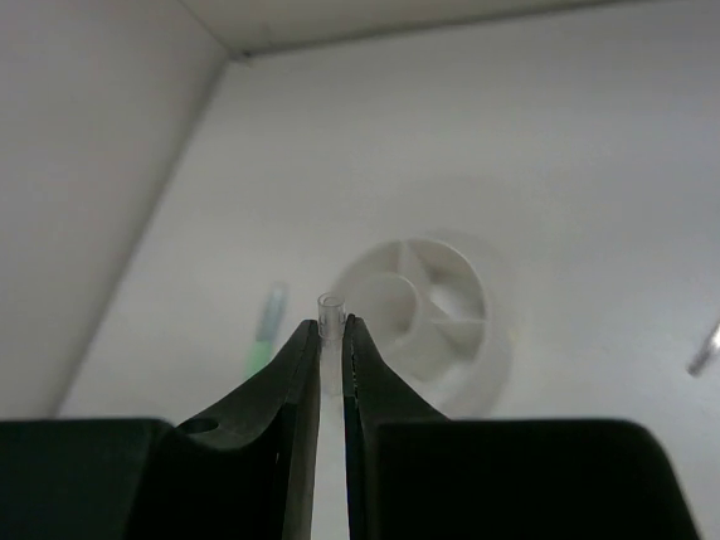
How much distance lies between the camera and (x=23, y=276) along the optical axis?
2.181 ft

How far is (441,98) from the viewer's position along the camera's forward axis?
59.0 centimetres

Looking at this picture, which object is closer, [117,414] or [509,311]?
[509,311]

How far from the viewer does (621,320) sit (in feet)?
1.312

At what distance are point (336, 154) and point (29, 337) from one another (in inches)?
19.53

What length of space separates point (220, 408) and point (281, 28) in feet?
2.608

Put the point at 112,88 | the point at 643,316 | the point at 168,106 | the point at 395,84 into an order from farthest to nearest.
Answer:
1. the point at 168,106
2. the point at 112,88
3. the point at 395,84
4. the point at 643,316

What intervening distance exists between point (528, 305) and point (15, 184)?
65.5 centimetres

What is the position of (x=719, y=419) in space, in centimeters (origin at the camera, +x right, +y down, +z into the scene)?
(24.9, 10.4, 34.5)

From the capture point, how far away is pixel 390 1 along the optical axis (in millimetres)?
641

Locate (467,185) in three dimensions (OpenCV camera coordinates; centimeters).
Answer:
(11.3, -8.8, 52.2)

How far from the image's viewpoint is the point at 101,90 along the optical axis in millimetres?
722

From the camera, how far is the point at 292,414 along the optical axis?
0.078 metres

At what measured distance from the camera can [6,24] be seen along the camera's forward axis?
61.7cm

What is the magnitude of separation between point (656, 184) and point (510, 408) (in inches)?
9.08

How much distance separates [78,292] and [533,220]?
0.642 meters

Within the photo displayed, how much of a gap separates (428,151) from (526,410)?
301 millimetres

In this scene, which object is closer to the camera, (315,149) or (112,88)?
(315,149)

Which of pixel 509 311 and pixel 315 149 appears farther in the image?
pixel 315 149

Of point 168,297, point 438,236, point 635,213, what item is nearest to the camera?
point 635,213

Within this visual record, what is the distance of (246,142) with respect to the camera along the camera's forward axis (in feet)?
2.443

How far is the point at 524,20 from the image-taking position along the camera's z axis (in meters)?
0.577

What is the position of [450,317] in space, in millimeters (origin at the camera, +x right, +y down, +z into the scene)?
(73, 39, 408)
